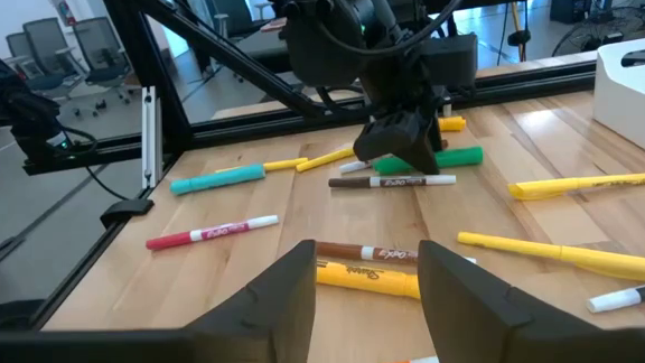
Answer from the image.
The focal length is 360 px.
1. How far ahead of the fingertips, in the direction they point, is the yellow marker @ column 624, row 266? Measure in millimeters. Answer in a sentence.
The fingertips would come level with the yellow marker @ column 624, row 266 after a forward move of 117 millimeters.
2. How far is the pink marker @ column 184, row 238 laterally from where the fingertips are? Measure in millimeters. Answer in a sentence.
To be in line with the pink marker @ column 184, row 238, the fingertips should slide 163 millimeters left.
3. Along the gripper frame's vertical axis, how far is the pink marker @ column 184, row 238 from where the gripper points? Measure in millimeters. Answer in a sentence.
In the gripper's frame, the vertical correction needed to align with the pink marker @ column 184, row 238 is 113 millimeters down.
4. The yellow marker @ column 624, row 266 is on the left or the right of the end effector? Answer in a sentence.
For alignment with the yellow marker @ column 624, row 266, the direction of travel is right.
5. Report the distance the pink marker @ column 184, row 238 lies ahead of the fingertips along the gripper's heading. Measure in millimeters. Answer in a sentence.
For the fingertips to be even with the pink marker @ column 184, row 238, the arm must advance 229 millimeters.
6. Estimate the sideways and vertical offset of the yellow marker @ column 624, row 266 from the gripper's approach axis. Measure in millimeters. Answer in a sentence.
The sideways and vertical offset from the gripper's axis to the yellow marker @ column 624, row 266 is 185 millimeters right and 76 millimeters down.
